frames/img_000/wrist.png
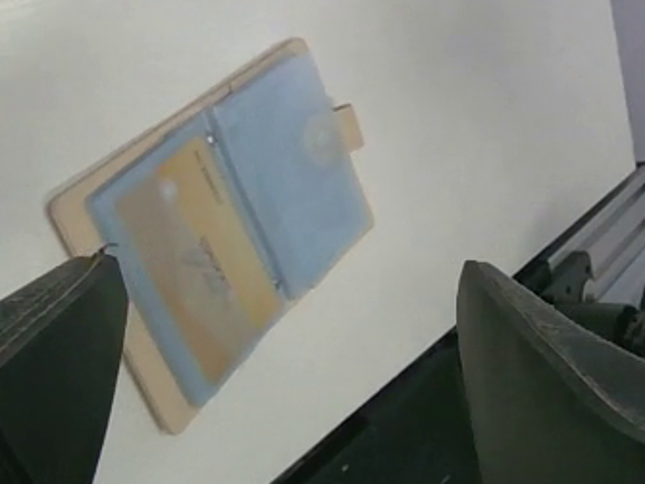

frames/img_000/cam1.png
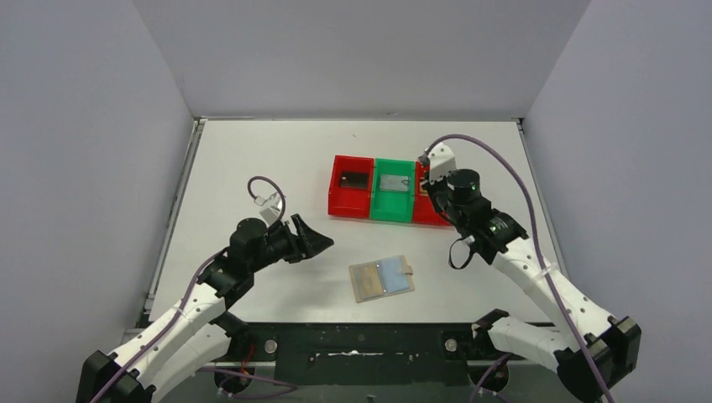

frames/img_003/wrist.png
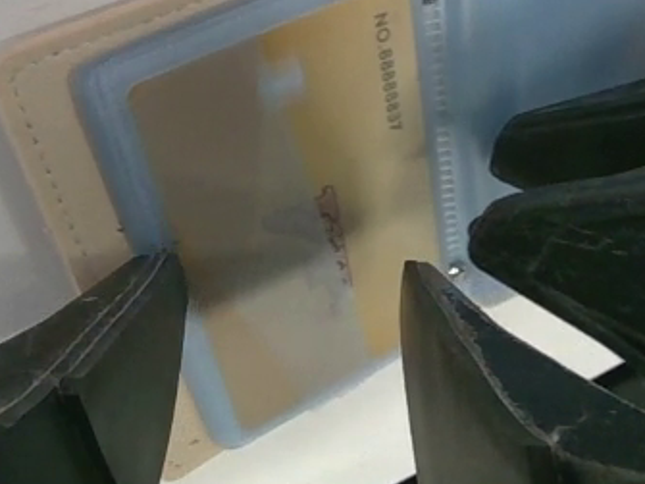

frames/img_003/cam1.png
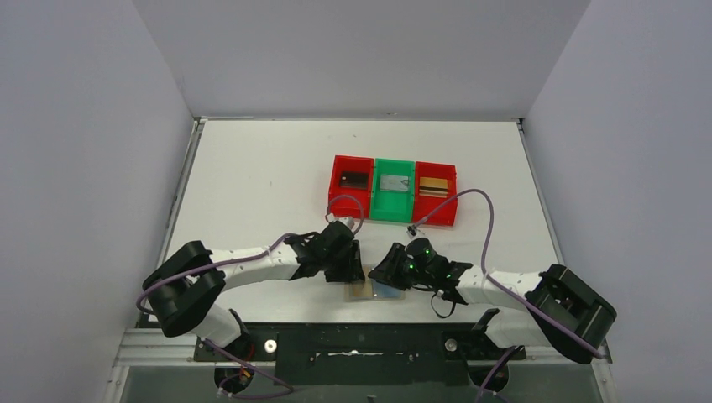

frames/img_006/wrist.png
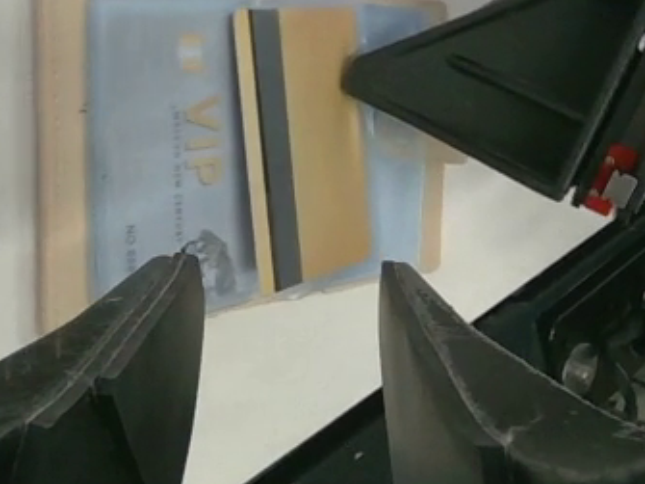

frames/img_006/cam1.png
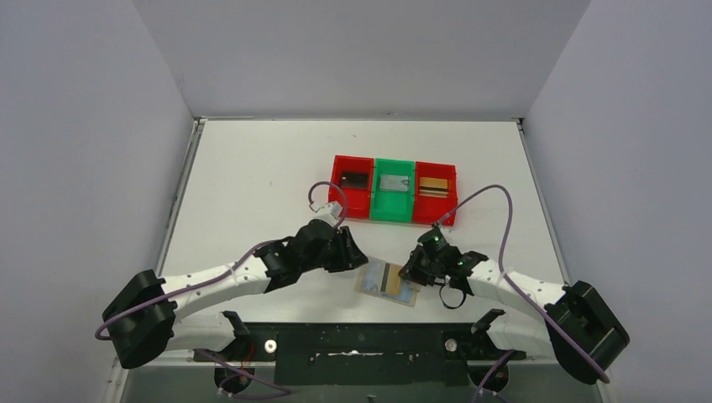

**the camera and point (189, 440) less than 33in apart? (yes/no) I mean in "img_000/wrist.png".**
Yes.

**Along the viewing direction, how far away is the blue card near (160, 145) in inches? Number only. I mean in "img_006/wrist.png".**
9.3

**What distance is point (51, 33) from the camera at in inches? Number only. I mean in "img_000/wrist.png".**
11.3

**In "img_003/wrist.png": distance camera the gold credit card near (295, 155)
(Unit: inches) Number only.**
6.0

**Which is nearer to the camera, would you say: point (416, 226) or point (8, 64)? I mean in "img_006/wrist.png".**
point (8, 64)

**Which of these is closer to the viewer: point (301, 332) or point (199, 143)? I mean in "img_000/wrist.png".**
point (199, 143)

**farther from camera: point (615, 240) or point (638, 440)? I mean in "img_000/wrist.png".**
point (615, 240)

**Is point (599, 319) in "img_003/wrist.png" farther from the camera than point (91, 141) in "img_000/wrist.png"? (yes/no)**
No.

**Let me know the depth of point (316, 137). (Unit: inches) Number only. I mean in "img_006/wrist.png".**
10.4

